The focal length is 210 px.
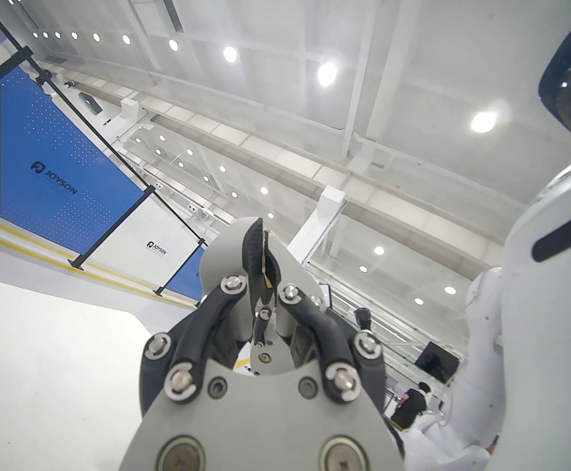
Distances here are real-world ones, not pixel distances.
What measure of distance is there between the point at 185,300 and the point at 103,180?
280.1 cm

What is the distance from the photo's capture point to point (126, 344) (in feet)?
1.675

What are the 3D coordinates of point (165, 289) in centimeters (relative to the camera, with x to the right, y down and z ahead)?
(-175.6, 86.5, 354.1)

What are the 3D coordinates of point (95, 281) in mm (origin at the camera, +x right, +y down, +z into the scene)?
(-1781, 439, 2099)

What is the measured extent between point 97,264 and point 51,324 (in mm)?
2458

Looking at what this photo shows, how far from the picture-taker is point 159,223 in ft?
9.029

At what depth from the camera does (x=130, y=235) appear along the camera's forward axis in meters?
2.480

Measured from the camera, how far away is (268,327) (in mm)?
184

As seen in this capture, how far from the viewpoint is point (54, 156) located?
154.5 cm

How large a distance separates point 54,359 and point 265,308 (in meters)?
0.400

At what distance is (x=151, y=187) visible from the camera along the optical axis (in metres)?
2.404

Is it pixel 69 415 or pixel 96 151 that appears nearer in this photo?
pixel 69 415

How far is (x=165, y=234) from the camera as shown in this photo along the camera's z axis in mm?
2923

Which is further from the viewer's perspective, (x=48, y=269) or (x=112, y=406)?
(x=48, y=269)

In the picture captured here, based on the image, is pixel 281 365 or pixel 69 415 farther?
pixel 69 415

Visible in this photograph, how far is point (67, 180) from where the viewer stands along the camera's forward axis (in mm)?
1697

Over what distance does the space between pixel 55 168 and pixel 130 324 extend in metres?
1.817

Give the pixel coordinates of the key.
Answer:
[269,285]
